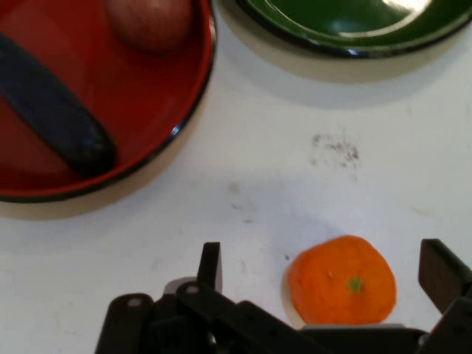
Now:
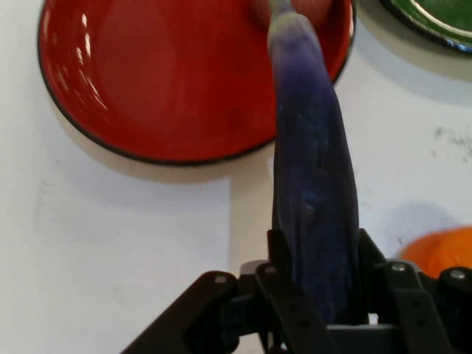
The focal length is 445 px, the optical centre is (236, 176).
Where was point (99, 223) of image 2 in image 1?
out of view
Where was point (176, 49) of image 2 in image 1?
hidden
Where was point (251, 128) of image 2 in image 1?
[120, 155]
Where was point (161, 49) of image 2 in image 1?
hidden
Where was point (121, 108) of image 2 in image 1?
out of view
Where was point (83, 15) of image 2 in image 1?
out of view
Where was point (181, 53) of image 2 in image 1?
hidden
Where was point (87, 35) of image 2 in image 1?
out of view
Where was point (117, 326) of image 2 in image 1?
out of view
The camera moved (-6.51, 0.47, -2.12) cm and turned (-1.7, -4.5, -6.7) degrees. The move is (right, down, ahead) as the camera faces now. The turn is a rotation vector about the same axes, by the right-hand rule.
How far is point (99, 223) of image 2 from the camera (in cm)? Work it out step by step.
In image 1: out of view, so can't triangulate
Depth ≈ 33.8 cm
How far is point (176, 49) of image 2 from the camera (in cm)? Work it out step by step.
In image 1: hidden, so can't triangulate
Depth ≈ 37.1 cm
